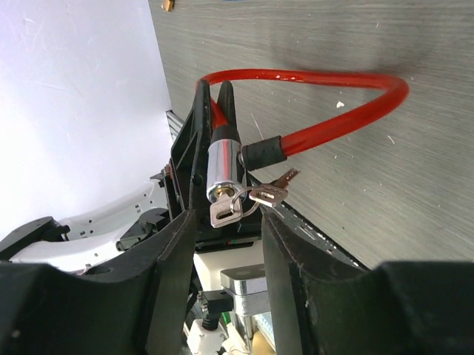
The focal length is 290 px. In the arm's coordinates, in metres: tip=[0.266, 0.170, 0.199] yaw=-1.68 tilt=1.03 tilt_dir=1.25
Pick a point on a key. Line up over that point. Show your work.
Key: pixel (222, 214)
Spot straight below the gripper: (438, 122)
Offset right in the image ≈ -0.011 m
Offset up in the image ≈ -0.010 m
Image right, in the arm's axes = (cos(yaw), sin(yaw)) = (cos(-1.68), sin(-1.68)) = (-0.109, -0.994)
Image up, in the arm's axes = (-sin(yaw), cos(yaw)) = (0.994, -0.109)
Move = offset right × image right + offset up × image up = -0.011 × (-0.109, -0.994) + (-0.010) × (0.994, -0.109) = (-0.009, 0.012) m
New position = tip + move = (0.266, 0.170) + (-0.009, 0.012) = (0.257, 0.182) m
Length of the move = √((-0.009)² + 0.012²) = 0.015 m
Lined up before the move (within 0.02 m)? 0.015 < 0.02, so yes
